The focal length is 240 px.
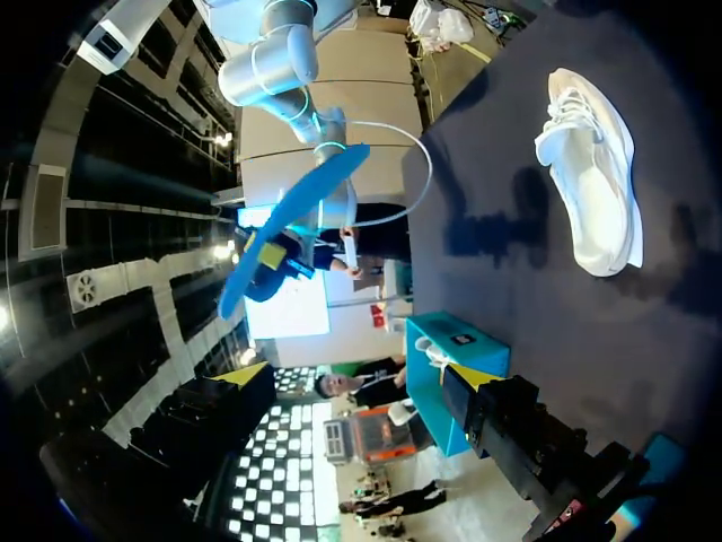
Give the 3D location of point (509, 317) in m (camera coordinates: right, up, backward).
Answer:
(0.328, -0.091, -0.442)

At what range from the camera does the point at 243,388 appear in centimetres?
7.6

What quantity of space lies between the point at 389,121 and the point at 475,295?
2084mm

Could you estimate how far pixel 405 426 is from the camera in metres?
2.674

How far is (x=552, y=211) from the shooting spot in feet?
0.963

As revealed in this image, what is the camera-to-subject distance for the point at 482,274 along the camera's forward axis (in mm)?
541

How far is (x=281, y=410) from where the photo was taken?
18.054 feet

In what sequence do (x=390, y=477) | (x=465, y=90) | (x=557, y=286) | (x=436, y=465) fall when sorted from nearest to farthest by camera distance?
1. (x=557, y=286)
2. (x=465, y=90)
3. (x=436, y=465)
4. (x=390, y=477)

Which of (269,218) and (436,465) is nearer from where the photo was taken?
(269,218)

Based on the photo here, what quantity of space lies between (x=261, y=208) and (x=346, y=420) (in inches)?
110.47

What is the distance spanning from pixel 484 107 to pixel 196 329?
577.5cm

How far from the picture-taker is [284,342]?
2446mm

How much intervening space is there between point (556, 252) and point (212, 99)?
652.7cm

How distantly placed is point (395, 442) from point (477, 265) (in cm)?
291.3

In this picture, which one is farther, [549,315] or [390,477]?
[390,477]

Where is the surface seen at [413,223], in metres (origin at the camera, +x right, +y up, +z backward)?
(0.232, 0.227, -0.982)

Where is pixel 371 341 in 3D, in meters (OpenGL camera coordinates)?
(0.136, -0.695, -2.481)

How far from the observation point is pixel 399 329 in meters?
2.017

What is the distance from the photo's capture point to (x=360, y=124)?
1941 mm

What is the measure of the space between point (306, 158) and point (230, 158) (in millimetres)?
4749

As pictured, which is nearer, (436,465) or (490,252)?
(490,252)

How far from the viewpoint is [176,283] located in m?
3.778

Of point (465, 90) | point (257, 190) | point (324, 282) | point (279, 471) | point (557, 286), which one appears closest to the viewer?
point (557, 286)
